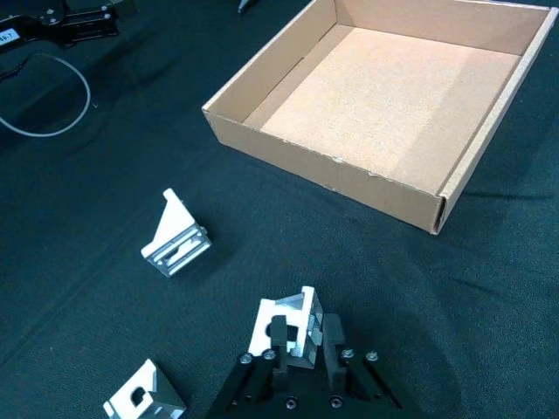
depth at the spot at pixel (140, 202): 29.1 centimetres.
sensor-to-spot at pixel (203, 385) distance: 20.2 centimetres.
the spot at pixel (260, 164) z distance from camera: 28.7 centimetres.
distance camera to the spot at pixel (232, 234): 25.5 centimetres.
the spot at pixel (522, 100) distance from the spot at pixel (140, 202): 31.9 centimetres.
